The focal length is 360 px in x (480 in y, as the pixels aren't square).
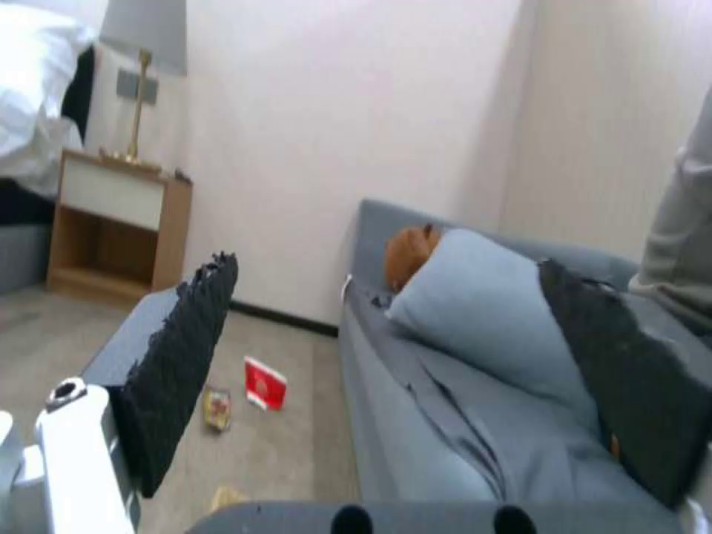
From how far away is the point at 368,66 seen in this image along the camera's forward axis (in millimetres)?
1848

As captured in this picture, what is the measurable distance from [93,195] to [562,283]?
173.0cm

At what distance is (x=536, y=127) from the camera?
70.82 inches

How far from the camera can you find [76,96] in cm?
163.8

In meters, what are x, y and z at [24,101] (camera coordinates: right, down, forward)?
(-1.069, -0.405, 1.150)

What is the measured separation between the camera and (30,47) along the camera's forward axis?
1440 mm

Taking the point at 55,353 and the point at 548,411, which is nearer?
the point at 548,411

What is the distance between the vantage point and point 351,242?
75.05 inches

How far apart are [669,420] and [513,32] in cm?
222.1

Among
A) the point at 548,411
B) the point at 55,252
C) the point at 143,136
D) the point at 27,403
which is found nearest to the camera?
the point at 548,411

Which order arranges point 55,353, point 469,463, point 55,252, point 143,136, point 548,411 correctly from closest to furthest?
point 469,463 → point 548,411 → point 55,353 → point 55,252 → point 143,136

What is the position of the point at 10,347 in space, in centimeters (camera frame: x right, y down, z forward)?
(-98.8, 16.6, 102.0)

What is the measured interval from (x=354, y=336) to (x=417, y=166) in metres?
0.99

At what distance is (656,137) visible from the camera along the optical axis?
3.772 ft

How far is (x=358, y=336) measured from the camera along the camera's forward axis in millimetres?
1078

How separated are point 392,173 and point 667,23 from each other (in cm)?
112.0

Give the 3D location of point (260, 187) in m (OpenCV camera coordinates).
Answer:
(-0.496, -0.313, 1.834)

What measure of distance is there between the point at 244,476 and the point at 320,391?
20.27 inches

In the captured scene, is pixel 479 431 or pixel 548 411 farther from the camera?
pixel 548 411

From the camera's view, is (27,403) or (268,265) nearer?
(27,403)

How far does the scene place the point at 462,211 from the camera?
1964 millimetres

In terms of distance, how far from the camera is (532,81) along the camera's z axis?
1.87 metres

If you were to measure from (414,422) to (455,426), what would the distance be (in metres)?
0.07
